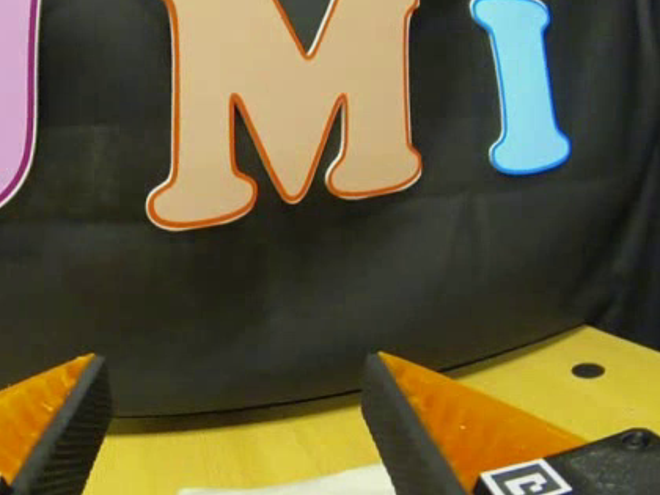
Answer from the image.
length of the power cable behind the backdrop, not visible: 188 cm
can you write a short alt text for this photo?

an open gripper with orange pads over a yellowish wood surface, with big colorful letters on a black backdrop behind it.

I'd like the distance from the camera to point (190, 63).

about 16.3 in

Would you say point (638, 294) or point (327, 16) is farther from the camera?

point (638, 294)

Roughly how much farther back than the black cloth wall at (214, 286) is point (626, 123)?

about 8.4 in

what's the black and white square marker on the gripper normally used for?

markers like that are normally used so a camera can track position and orientation.

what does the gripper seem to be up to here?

maybe reaching toward something white on the table

Which is more close to camera, point (186, 473) or point (469, 291)?

point (186, 473)

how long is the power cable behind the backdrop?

188 cm

